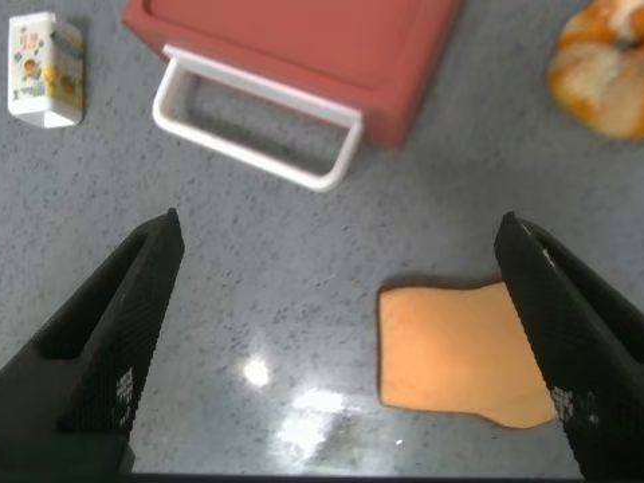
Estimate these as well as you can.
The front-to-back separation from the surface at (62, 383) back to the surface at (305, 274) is 26.3 centimetres.
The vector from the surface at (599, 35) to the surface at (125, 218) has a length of 37.0 centimetres.
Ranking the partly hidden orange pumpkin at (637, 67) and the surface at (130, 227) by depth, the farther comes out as the surface at (130, 227).
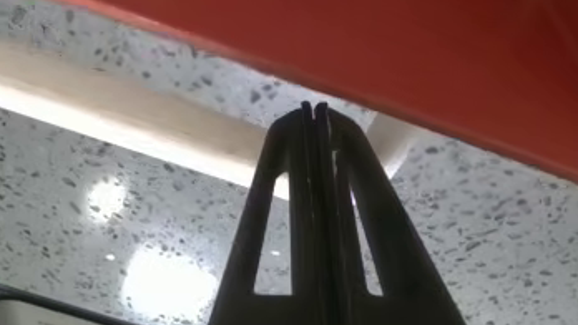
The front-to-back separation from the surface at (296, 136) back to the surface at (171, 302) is 10.8 centimetres.
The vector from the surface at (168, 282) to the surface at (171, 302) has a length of 1.4 centimetres.
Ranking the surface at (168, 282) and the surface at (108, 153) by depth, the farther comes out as the surface at (168, 282).
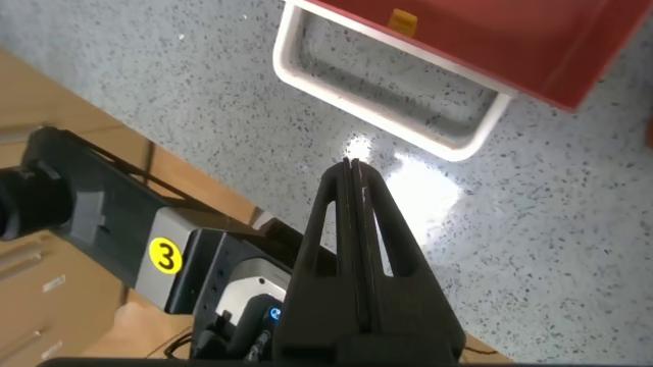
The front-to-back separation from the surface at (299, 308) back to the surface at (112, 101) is 26.9 centimetres.
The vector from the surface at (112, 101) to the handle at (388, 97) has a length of 28.1 centimetres.
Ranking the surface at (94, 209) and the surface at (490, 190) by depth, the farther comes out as the surface at (94, 209).
